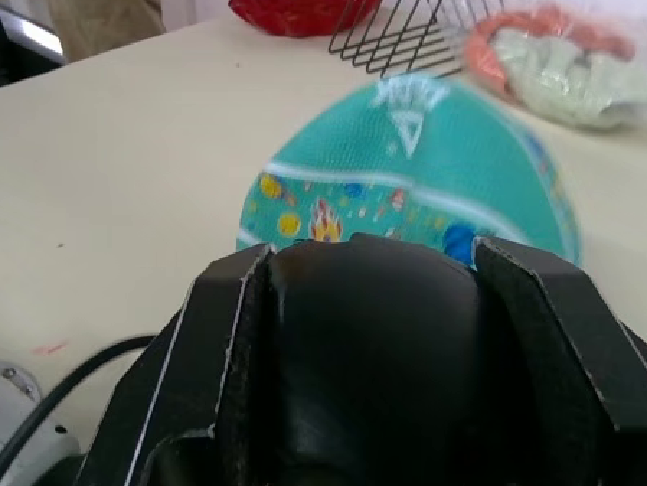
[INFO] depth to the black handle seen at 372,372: 7 cm
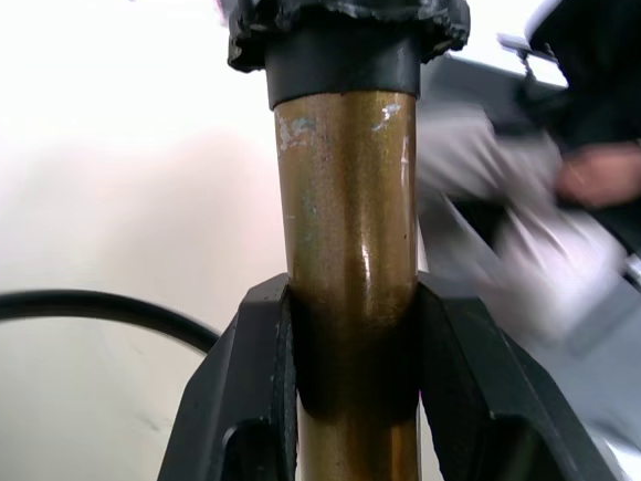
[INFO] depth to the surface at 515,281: 98 cm
